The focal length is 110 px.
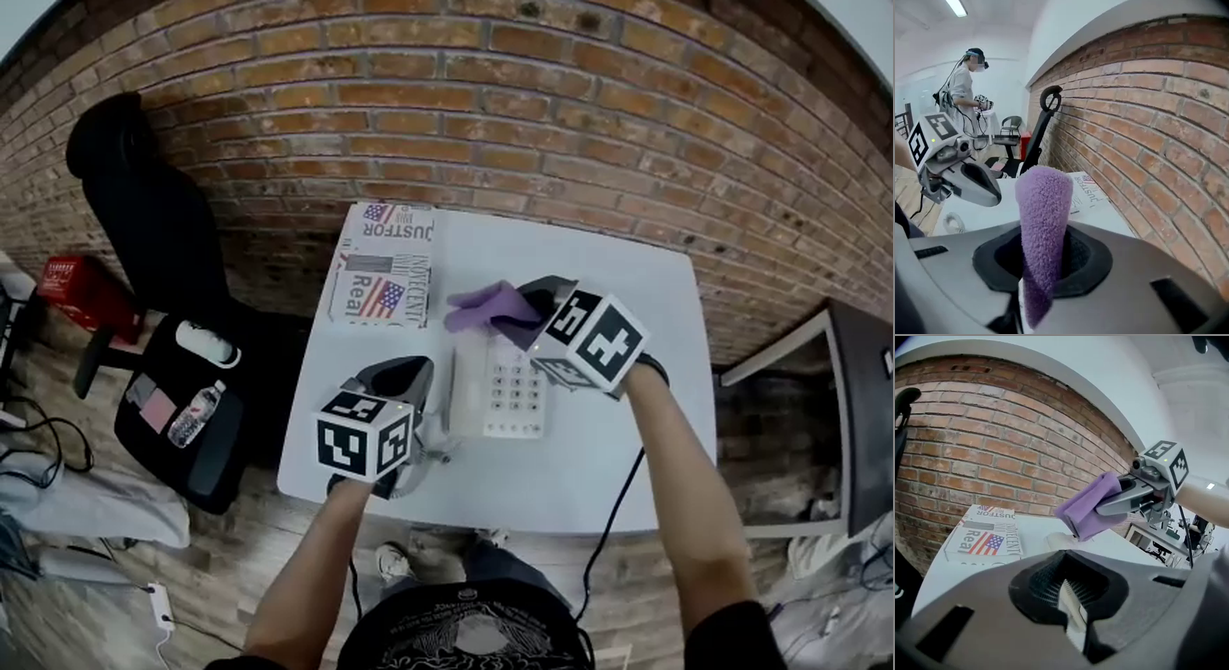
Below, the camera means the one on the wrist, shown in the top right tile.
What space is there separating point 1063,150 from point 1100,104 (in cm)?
41.9

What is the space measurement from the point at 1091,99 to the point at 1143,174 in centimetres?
42.5

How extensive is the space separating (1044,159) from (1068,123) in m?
0.600

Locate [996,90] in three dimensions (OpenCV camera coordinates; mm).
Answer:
(-1580, -1962, 1994)

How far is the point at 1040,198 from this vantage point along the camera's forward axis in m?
0.067

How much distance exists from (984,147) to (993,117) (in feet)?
2.956

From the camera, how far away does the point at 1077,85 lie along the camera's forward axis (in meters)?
0.581

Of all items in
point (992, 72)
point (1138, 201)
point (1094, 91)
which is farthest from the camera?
point (992, 72)

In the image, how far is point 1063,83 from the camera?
749 millimetres

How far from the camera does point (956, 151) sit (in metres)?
0.128

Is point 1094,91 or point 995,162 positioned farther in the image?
point 995,162

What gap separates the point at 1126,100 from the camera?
332 mm

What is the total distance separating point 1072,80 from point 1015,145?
2.641 ft

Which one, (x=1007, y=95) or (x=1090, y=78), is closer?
(x=1090, y=78)

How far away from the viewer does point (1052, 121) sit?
0.985 m

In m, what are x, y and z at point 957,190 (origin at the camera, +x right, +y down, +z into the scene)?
(-0.157, 0.037, 0.114)

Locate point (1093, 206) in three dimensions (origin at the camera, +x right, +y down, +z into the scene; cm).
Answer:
(11.9, 14.7, 38.4)

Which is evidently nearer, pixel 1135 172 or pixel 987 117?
pixel 1135 172

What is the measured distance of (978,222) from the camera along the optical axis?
217 mm

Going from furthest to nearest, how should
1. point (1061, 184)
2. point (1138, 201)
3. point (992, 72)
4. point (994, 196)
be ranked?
point (992, 72) > point (1138, 201) > point (994, 196) > point (1061, 184)

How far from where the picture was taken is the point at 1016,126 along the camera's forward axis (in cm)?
262.5

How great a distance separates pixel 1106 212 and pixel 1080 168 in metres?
0.294

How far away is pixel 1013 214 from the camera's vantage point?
0.275 m
